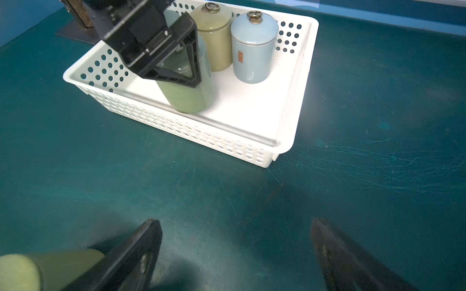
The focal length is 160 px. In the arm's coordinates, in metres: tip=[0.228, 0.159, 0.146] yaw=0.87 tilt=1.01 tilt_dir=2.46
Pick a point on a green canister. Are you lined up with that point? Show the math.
Green canister: at (211, 15)
Spot straight below the gripper: (237, 239)
Error right in the picture ~ -0.042 m
Error up in the picture ~ 0.311 m
Picture right, in the arm's axes = (cos(yaw), sin(yaw)) = (cos(0.87), sin(0.87)) = (0.645, 0.764)
Picture up, in the arm's axes = (-sin(yaw), cos(yaw)) = (-0.764, 0.645)
Move = error right * picture right + error up * picture up = -0.042 * (0.645, 0.764) + 0.311 * (-0.764, 0.645) = (-0.265, 0.169) m
New position = tip + move = (0.228, 0.159) + (-0.265, 0.169) = (-0.037, 0.328) m
Distance to move = sqrt((-0.265)**2 + 0.169**2) = 0.314 m
Lined up (within 0.02 m)? 0.314 >= 0.02, so no
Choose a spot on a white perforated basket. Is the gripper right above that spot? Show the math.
White perforated basket: at (246, 125)
Spot straight below the gripper: (237, 239)
Error right in the picture ~ 0.018 m
Error up in the picture ~ 0.165 m
Picture right, in the arm's axes = (cos(yaw), sin(yaw)) = (cos(0.87), sin(0.87)) = (0.645, 0.764)
Picture up, in the arm's axes = (-sin(yaw), cos(yaw)) = (-0.764, 0.645)
Move = error right * picture right + error up * picture up = 0.018 * (0.645, 0.764) + 0.165 * (-0.764, 0.645) = (-0.114, 0.120) m
New position = tip + move = (0.228, 0.159) + (-0.114, 0.120) = (0.114, 0.279) m
Distance to move = sqrt((-0.114)**2 + 0.120**2) = 0.166 m
Lined up (within 0.02 m)? 0.166 >= 0.02, so no
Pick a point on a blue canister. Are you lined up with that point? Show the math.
Blue canister: at (254, 27)
Spot straight below the gripper: (237, 239)
Error right in the picture ~ 0.032 m
Error up in the picture ~ 0.273 m
Picture right, in the arm's axes = (cos(yaw), sin(yaw)) = (cos(0.87), sin(0.87)) = (0.645, 0.764)
Picture up, in the arm's axes = (-sin(yaw), cos(yaw)) = (-0.764, 0.645)
Move = error right * picture right + error up * picture up = 0.032 * (0.645, 0.764) + 0.273 * (-0.764, 0.645) = (-0.188, 0.201) m
New position = tip + move = (0.228, 0.159) + (-0.188, 0.201) = (0.040, 0.360) m
Distance to move = sqrt((-0.188)**2 + 0.201**2) = 0.275 m
Lined up (within 0.02 m)? 0.275 >= 0.02, so no
